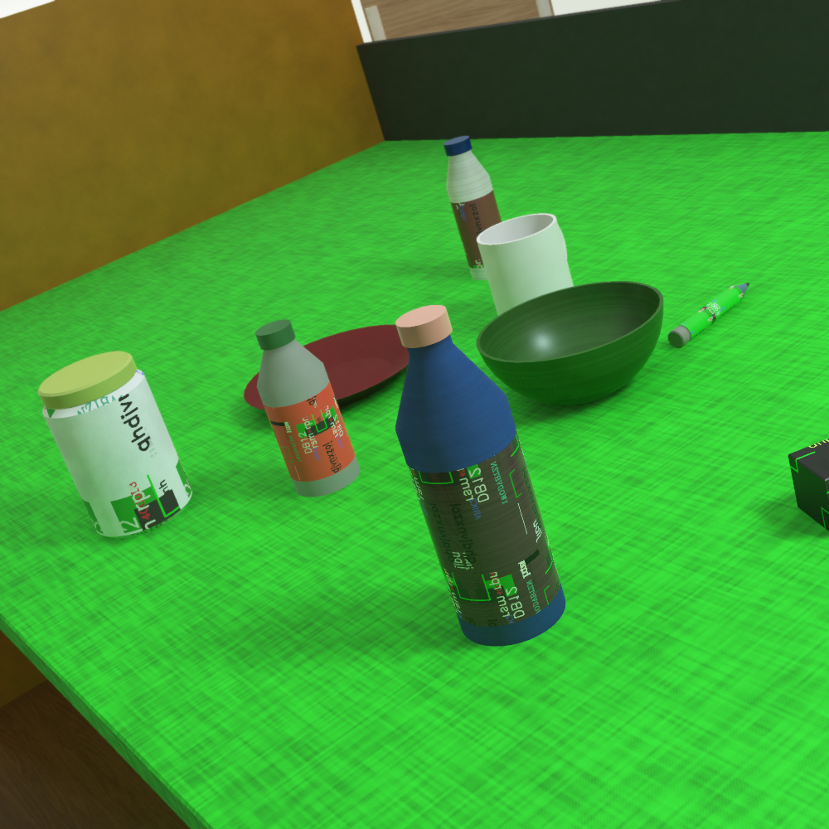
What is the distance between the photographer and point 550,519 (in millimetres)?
864

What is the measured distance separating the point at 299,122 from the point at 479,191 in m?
0.97

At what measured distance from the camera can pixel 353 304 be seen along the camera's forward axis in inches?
57.33

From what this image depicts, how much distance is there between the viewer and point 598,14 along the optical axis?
174.8 cm

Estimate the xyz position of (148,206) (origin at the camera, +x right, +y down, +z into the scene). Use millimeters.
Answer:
(-457, -359, 2095)

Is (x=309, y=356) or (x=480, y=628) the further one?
(x=309, y=356)

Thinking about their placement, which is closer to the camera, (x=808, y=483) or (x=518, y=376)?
(x=808, y=483)

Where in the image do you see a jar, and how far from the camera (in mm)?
(115, 444), 1003 mm

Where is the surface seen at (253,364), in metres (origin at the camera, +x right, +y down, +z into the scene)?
(-0.181, -0.056, 1.365)

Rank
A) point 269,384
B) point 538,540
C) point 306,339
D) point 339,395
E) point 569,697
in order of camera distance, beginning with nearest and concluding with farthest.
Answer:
point 569,697
point 538,540
point 269,384
point 339,395
point 306,339

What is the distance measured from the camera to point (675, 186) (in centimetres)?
150.7

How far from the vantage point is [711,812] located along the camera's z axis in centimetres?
57.4

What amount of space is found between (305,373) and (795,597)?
1.417 ft

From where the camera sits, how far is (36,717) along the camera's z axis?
79.98 inches

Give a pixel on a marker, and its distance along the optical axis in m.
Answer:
(706,315), 1.078 m

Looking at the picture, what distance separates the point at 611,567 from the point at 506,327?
1.152ft

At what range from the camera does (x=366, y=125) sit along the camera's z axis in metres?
2.31

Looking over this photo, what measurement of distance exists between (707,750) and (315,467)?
46.5cm

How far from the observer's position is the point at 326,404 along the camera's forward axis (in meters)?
0.99
